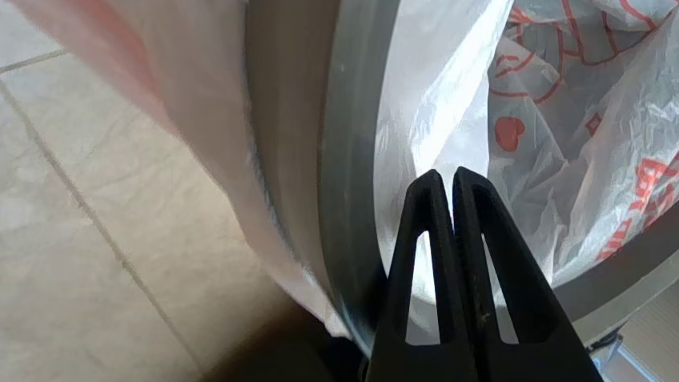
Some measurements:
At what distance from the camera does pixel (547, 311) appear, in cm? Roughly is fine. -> 9 cm
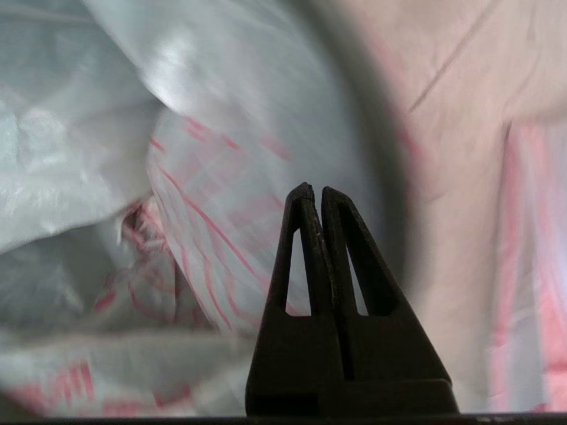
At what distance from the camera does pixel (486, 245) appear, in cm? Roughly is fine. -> 38 cm
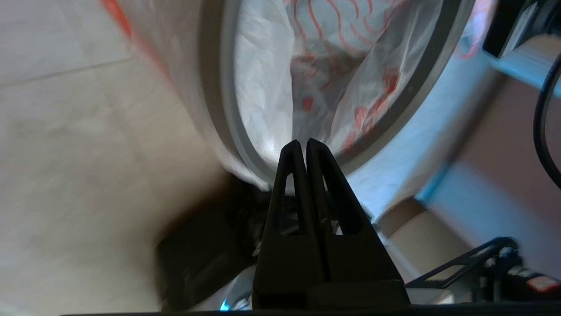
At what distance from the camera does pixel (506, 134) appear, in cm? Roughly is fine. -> 106 cm
